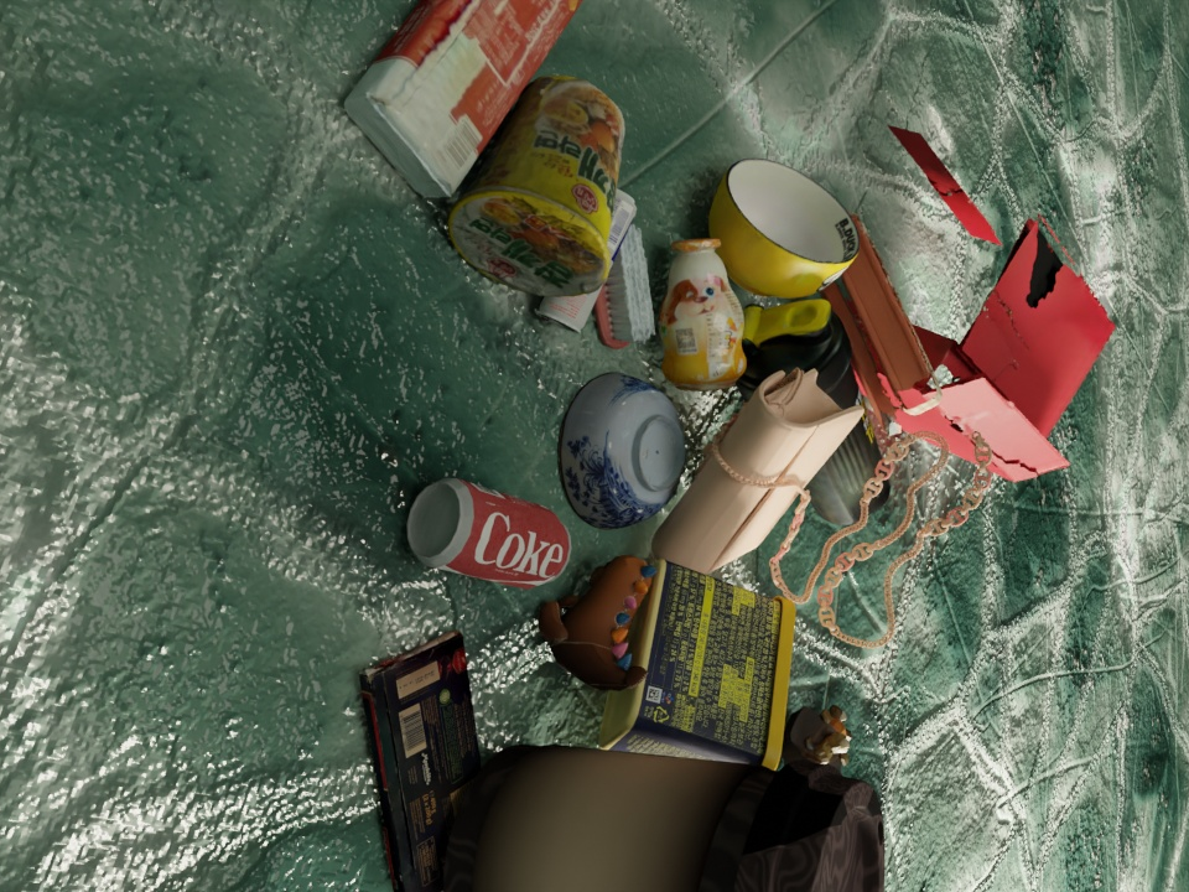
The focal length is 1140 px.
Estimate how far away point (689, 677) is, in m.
0.746
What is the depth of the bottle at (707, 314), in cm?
82.9
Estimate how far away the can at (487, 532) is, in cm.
68.9
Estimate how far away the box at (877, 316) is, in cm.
92.9
